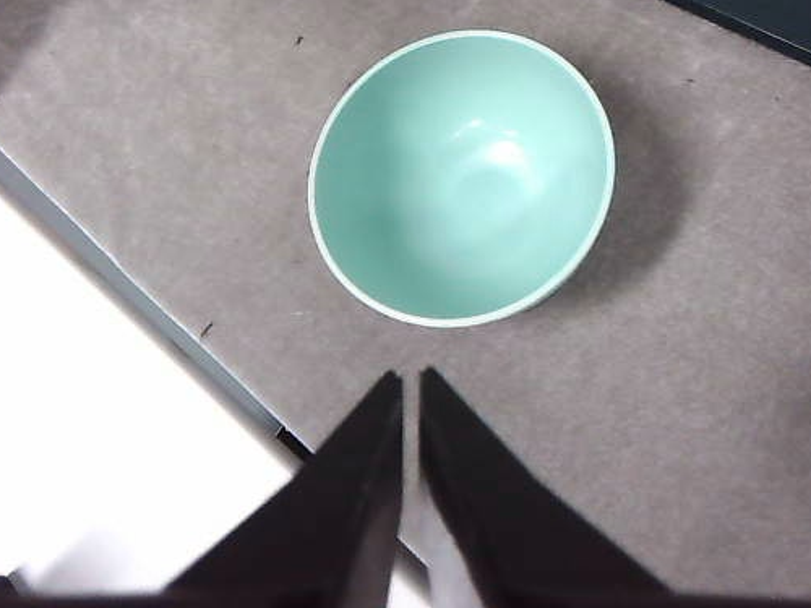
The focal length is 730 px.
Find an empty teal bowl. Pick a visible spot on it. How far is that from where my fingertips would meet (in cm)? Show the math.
Where the fingertips would meet: at (412, 393), depth ≈ 12.3 cm
Empty teal bowl: at (459, 177), depth ≈ 33.3 cm
Forward = object depth - fingertip depth = 33.3 - 12.3 = 21.0 cm
Right of the fingertips ≈ 2.3 cm
Down from the fingertips ≈ -4.8 cm
Distance = √(forward² + right² + down²) = √(21.0² + 2.3² + (-4.8)²) = 21.7 cm
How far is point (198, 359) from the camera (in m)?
0.355
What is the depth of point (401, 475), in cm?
11.0
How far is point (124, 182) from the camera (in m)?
0.402
